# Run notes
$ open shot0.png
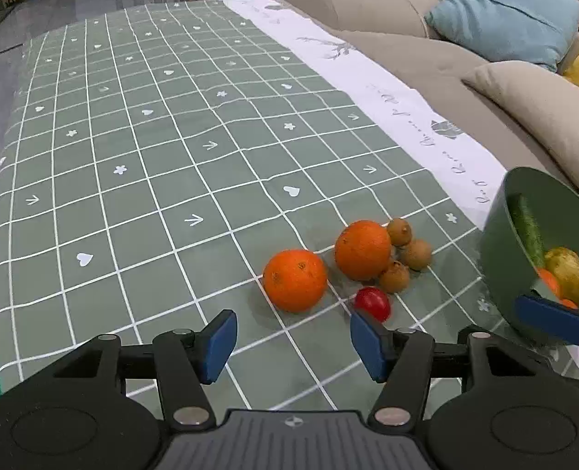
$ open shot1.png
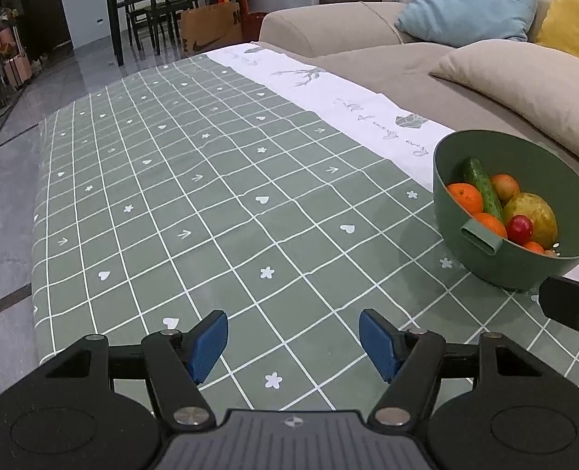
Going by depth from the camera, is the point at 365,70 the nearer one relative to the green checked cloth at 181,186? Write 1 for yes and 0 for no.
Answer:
0
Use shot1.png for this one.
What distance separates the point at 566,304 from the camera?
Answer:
101 millimeters
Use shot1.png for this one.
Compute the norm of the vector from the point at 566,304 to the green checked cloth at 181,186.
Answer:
418 millimeters
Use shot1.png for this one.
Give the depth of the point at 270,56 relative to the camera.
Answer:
797 millimeters
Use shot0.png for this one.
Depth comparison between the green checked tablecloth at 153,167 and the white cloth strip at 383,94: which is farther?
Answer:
the white cloth strip
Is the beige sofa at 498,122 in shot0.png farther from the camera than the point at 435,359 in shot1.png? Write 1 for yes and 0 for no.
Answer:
1
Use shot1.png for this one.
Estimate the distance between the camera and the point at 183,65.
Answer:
815 millimeters
